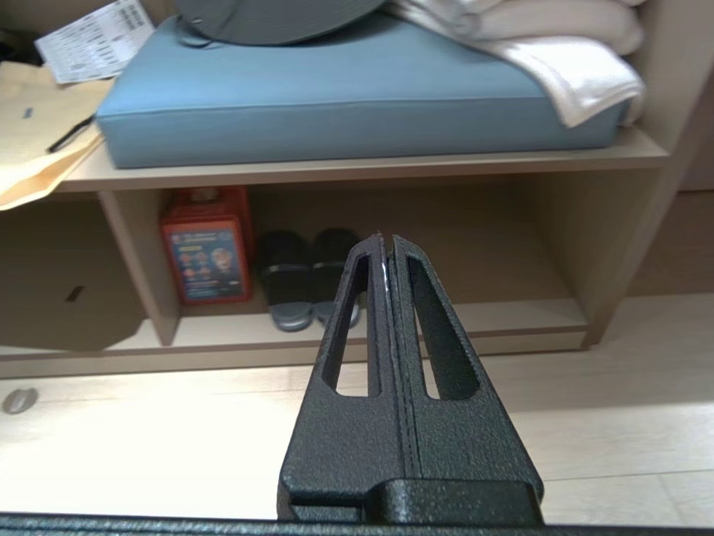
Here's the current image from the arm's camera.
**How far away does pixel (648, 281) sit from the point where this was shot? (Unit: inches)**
43.9 inches

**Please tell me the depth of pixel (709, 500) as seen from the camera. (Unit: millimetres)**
755 millimetres

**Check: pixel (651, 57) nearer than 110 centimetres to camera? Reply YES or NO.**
YES

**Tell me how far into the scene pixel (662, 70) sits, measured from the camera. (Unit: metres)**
0.698 metres

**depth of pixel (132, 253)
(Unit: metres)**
0.733 metres

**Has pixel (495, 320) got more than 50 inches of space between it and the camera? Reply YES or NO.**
NO

